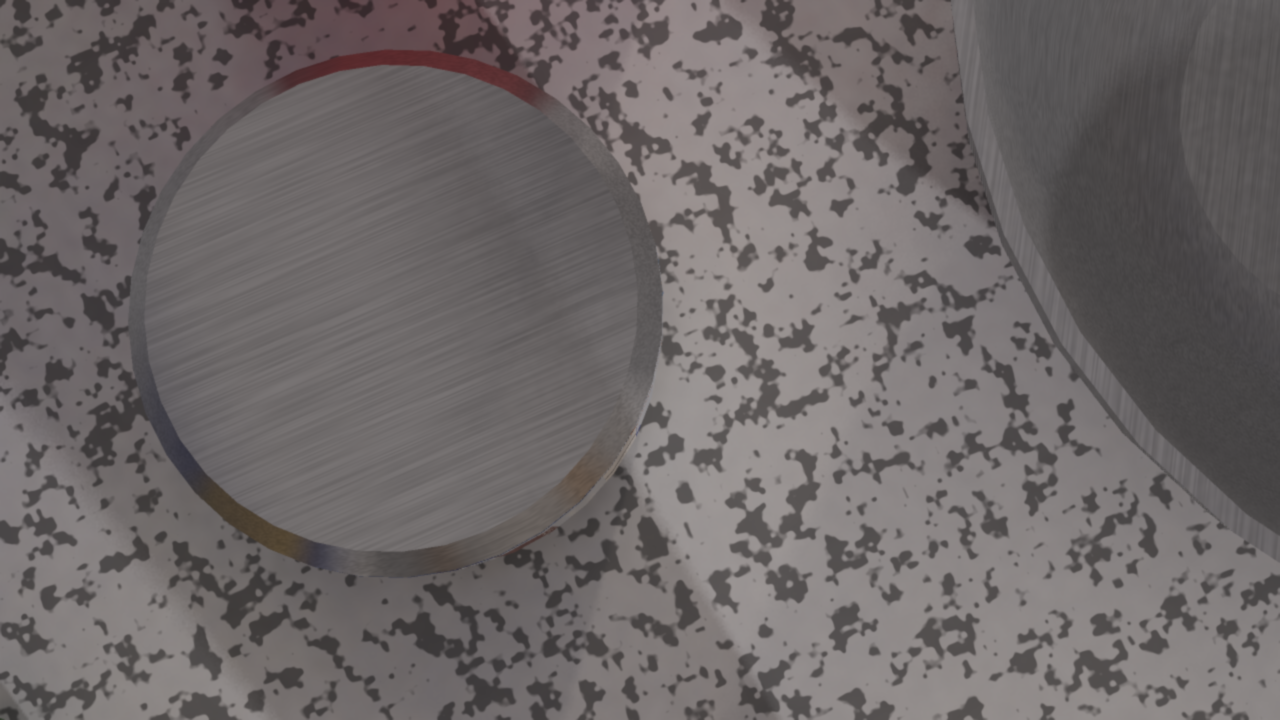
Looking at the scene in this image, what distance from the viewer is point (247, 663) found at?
239 mm

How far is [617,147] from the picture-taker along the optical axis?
250 millimetres

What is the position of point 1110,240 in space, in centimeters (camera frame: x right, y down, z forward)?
(8.1, -2.1, 23.4)

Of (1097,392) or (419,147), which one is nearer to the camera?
(1097,392)

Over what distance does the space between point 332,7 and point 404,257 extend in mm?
68

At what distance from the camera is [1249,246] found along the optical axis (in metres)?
0.24

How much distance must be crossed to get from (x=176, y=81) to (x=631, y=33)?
8.5 centimetres

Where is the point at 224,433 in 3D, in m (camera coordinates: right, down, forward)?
(-0.064, 0.011, 0.208)

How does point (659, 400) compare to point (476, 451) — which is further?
point (659, 400)

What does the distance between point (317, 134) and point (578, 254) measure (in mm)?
46

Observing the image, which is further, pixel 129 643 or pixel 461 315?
pixel 129 643

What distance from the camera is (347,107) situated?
0.704 feet

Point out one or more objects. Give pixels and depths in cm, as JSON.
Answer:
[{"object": "can", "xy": [397, 314], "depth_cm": 21.1}]

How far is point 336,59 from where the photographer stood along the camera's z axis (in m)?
0.22

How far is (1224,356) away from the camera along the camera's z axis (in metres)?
0.23

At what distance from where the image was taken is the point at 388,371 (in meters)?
0.21

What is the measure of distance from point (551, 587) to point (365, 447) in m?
0.05

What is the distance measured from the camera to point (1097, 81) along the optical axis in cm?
24.1
